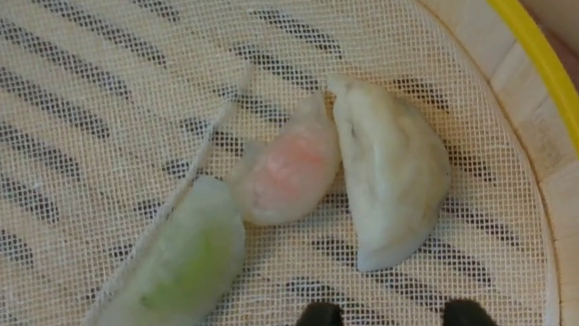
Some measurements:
**The whitish crescent seen at <394, 175>: more than 45 cm from the lens or not? Yes or no?**
no

**Is it the point at <328, 311> or the point at <142, 220> that's farther from the camera? Reply in plain English.**
Probably the point at <142, 220>.

**How far into the scene is the point at <549, 317>, counting from the camera? Reply in plain English.**
It's 18.4 cm away.

**Estimate the distance that separates the point at <549, 317> and the whitish crescent seen at <394, 175>. Reply in plain English.**
About 6.1 cm, straight-line.

**I want to know how far the point at <287, 86> is from the camera. Reply in plain English.**
Roughly 21.0 cm from the viewpoint.

